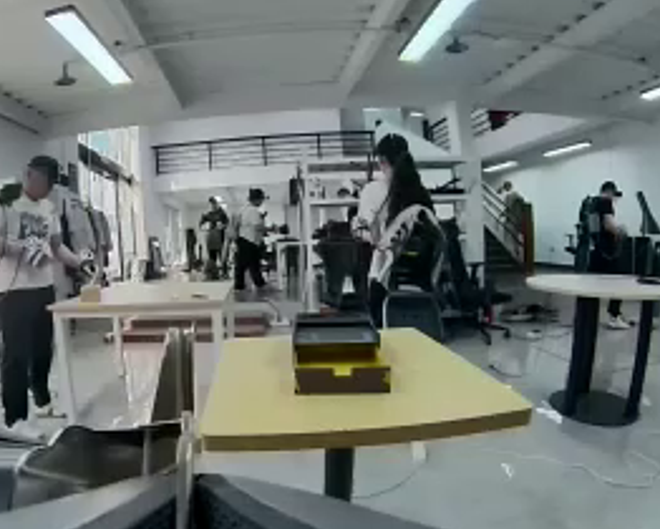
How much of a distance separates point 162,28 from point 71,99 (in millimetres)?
5201

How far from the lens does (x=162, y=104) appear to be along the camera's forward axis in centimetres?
1184.8

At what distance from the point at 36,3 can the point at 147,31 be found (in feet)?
8.869

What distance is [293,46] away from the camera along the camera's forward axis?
10.152 meters

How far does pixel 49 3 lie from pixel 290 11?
5.501 metres

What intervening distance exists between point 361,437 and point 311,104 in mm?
13073

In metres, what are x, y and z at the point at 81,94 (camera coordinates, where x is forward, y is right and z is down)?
(10.310, -7.771, -5.934)

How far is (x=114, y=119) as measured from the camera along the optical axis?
37.998 feet

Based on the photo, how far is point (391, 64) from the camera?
39.567ft

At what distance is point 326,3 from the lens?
8365 mm

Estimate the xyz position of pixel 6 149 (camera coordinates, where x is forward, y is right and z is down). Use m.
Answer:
(9.121, -10.018, -4.043)

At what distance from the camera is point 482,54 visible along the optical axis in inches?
461.13

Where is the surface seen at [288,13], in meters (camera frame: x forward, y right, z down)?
(8.532, -0.664, -6.053)

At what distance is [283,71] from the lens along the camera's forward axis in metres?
11.694

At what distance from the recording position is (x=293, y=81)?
12.496 meters

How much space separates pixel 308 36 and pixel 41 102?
8.969 metres

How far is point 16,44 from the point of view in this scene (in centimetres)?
660.1
